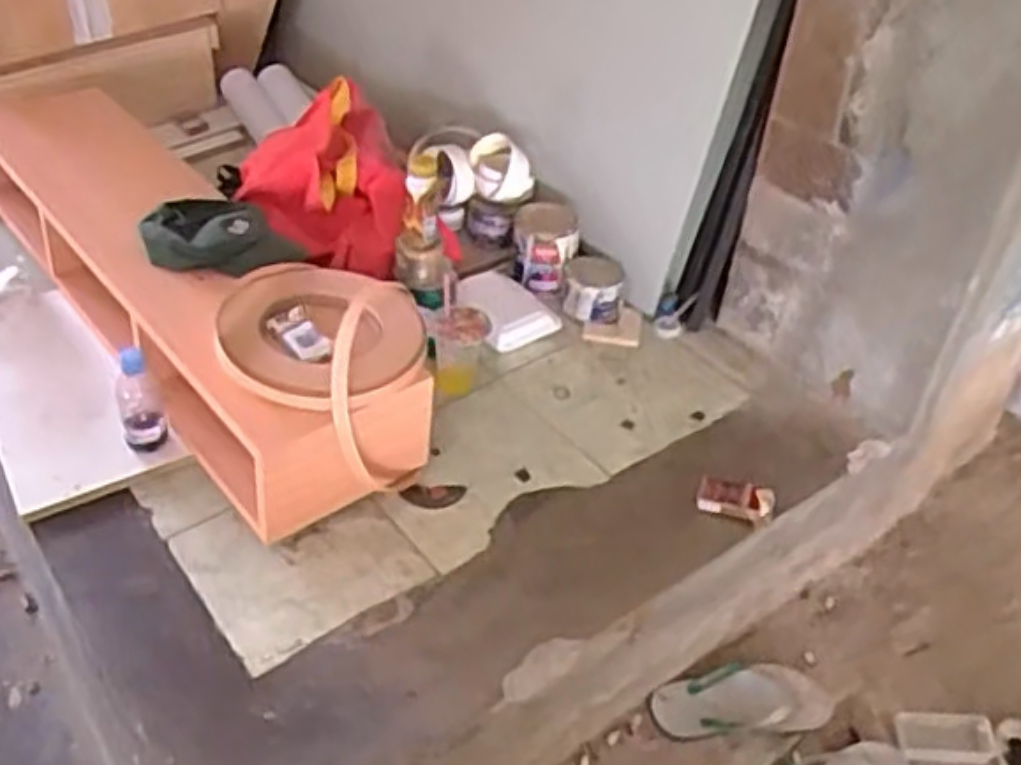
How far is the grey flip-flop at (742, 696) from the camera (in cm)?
146.6
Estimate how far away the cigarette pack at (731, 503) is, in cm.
139.3
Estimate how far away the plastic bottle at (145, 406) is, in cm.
140.7
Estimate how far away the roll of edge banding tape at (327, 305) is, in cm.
138.5
